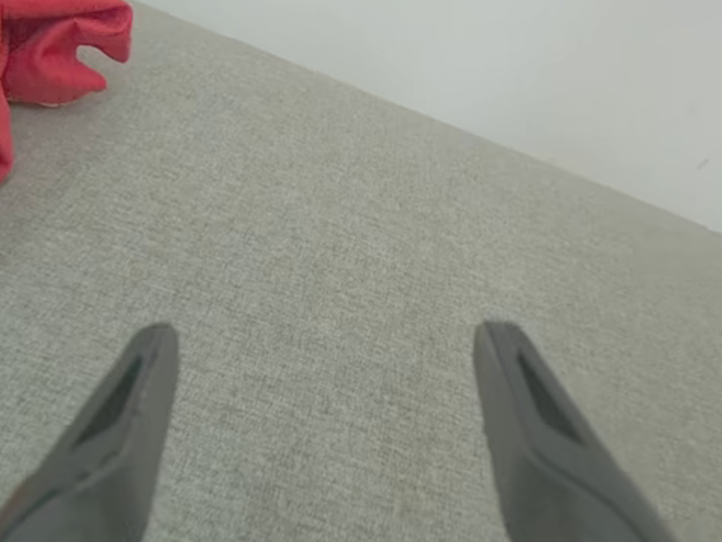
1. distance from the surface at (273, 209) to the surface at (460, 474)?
13.2 centimeters.
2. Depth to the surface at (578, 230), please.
38.7 centimeters.
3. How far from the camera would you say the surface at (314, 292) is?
26.3 centimeters.
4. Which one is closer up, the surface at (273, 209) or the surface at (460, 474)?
The surface at (460, 474).
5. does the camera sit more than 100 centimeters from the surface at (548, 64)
No.
